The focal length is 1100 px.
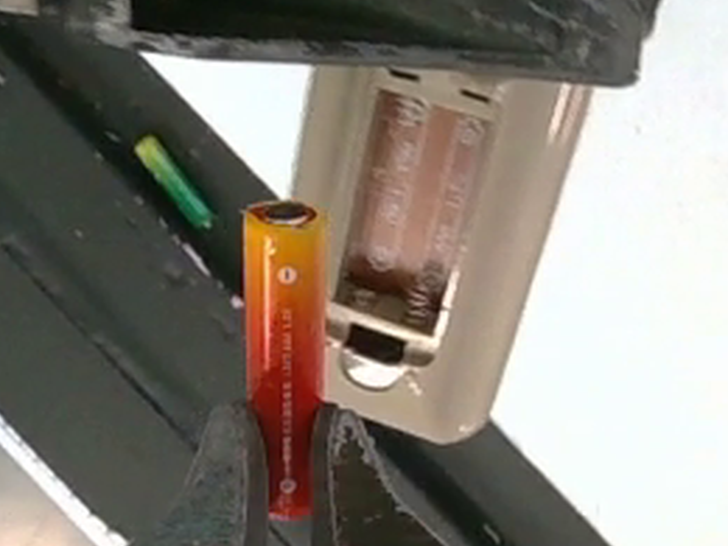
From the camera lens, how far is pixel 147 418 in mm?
464

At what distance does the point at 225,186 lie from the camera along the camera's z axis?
1.482 ft

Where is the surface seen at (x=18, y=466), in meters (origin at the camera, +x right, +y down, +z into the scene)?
(-0.155, 0.087, 0.482)

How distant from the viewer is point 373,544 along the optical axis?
93mm

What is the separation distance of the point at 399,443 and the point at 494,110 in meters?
0.28

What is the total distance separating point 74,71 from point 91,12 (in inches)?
11.74

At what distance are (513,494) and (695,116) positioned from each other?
0.16 metres

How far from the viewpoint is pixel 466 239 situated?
0.20 meters

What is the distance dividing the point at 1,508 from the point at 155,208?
159 millimetres

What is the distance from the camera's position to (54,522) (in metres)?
0.48

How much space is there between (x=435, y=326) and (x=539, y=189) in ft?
0.11

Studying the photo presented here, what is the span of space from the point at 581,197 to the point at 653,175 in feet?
0.09

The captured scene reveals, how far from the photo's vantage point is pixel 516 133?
7.57 inches

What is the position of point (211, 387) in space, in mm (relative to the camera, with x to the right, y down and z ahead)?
(-65, 48, 458)

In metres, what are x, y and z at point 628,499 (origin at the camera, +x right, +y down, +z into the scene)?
(0.104, 0.090, 0.437)

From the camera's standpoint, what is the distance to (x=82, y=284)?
459mm

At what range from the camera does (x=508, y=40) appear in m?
0.17

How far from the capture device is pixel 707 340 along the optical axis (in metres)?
0.42
